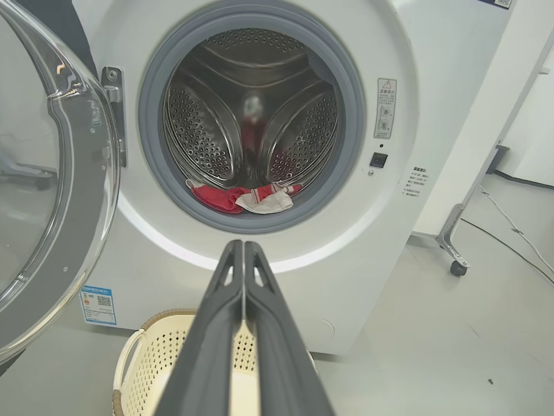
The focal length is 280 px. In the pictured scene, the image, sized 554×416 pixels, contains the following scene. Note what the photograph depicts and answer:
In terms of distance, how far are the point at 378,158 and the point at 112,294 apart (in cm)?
54.6

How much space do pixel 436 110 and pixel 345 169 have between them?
0.15 metres

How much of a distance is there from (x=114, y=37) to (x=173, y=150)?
6.97 inches

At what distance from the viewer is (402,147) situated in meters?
0.46

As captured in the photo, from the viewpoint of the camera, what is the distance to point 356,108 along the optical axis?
44.4 centimetres

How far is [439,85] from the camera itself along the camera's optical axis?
1.374 ft

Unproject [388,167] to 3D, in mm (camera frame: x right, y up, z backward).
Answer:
(180, 64, -479)

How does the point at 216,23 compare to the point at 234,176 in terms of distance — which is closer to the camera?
the point at 216,23

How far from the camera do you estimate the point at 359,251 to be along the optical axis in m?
0.54

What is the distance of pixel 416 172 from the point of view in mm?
474

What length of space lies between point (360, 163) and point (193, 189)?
0.29 meters

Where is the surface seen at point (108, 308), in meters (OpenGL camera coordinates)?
(-0.340, -0.205, -0.526)

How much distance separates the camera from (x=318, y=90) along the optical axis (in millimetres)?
494

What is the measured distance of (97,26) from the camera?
36.1 cm

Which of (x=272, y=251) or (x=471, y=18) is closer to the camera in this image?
(x=471, y=18)

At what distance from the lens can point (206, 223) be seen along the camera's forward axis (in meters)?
0.52
